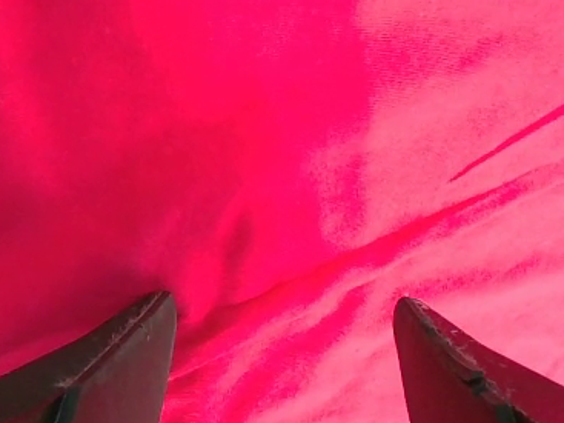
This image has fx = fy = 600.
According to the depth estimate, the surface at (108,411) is 9.7 cm from the camera.
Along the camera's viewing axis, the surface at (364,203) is 17.4 cm out.
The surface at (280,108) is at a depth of 14.8 cm.
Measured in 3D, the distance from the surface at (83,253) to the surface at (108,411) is 4.8 cm.
